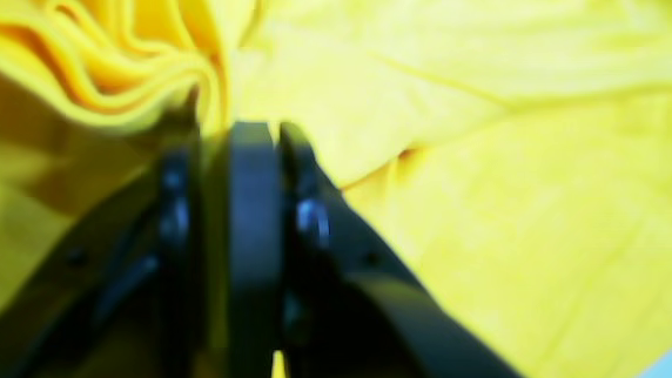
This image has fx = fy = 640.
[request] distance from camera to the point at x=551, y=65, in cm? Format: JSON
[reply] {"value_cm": 20.3}
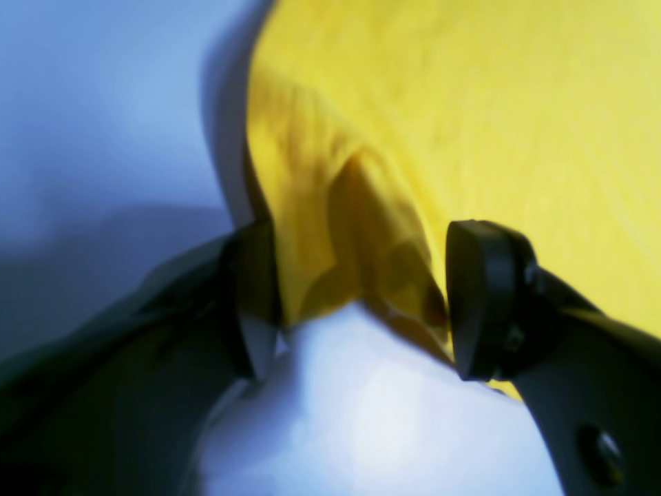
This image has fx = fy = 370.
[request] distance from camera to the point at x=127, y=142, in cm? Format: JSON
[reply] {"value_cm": 10.4}
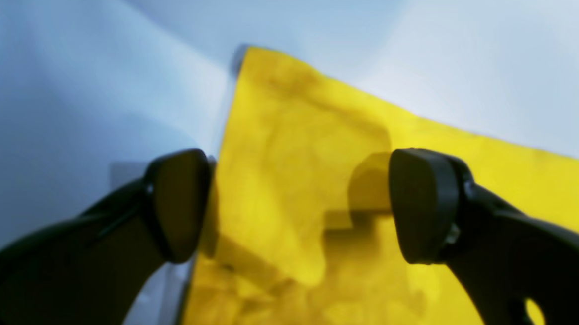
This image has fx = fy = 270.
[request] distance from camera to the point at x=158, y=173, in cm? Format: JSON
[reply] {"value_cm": 7.7}
